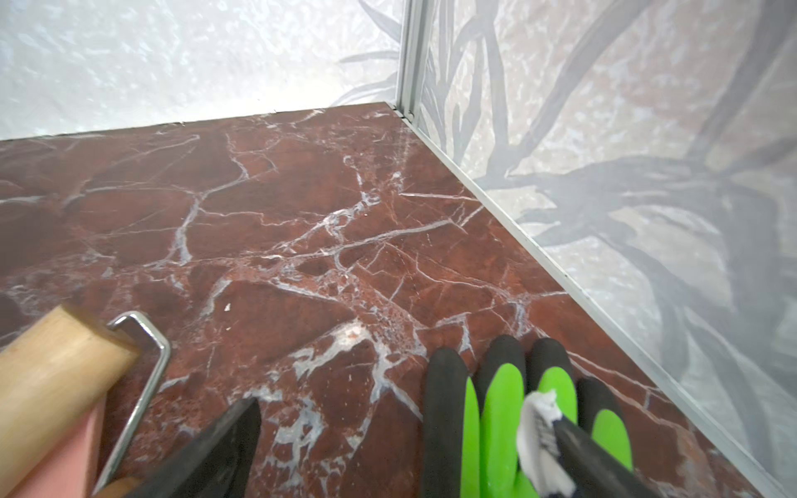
How far off is the wooden roller at pixel (64, 362) from the hand's fingertips? Roughly is fine.
139 mm
